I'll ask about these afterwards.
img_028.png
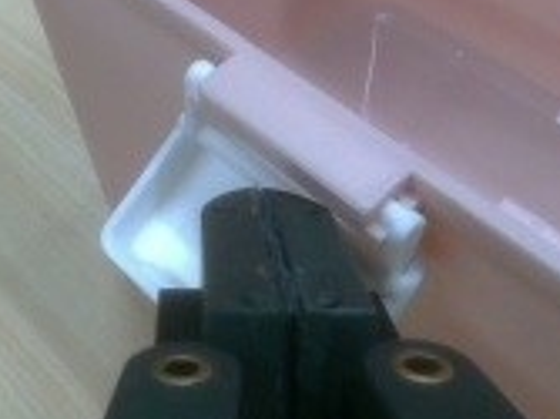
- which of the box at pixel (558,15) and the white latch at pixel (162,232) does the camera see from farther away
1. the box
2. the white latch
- 1
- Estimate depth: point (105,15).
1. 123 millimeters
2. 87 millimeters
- 1
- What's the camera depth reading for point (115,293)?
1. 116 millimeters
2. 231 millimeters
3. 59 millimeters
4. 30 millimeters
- 2
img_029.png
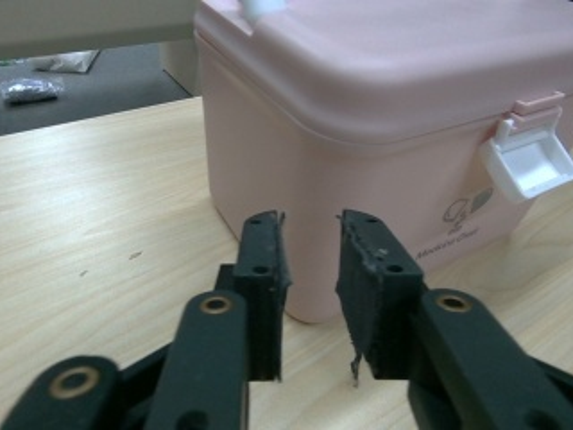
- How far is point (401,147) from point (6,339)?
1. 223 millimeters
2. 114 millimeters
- 1
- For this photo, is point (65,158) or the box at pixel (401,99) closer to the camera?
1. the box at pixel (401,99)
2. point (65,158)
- 1
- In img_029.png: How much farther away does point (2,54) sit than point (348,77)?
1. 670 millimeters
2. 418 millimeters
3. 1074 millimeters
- 3
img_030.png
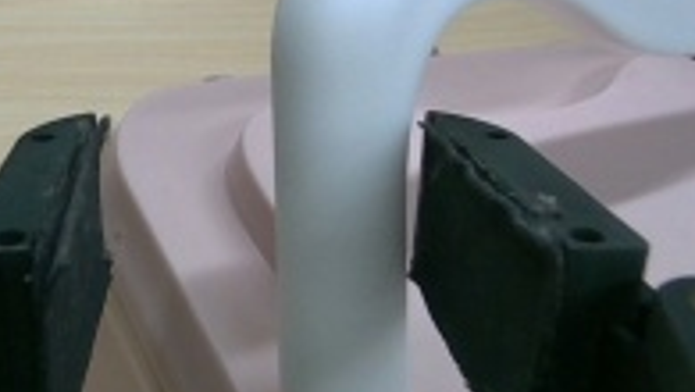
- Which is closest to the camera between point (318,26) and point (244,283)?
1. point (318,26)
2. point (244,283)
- 1
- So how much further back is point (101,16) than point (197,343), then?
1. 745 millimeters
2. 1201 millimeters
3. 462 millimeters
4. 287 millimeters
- 4
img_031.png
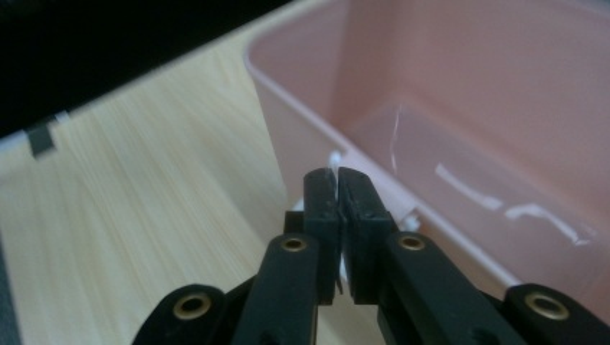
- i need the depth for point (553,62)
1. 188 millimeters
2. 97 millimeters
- 1
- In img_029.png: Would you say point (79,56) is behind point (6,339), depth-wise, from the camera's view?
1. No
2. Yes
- 2
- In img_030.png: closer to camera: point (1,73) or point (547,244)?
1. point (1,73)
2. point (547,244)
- 2
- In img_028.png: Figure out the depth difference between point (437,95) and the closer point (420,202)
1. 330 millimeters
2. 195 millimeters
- 2
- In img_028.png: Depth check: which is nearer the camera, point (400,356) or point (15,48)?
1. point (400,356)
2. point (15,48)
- 1
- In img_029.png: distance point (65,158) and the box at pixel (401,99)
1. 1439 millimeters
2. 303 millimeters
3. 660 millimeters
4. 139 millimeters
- 2
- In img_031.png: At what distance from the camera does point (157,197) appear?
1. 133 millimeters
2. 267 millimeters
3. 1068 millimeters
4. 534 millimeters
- 2
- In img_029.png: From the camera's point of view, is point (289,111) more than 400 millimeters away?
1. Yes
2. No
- 2
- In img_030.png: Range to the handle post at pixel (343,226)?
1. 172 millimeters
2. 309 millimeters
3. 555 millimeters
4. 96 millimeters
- 4
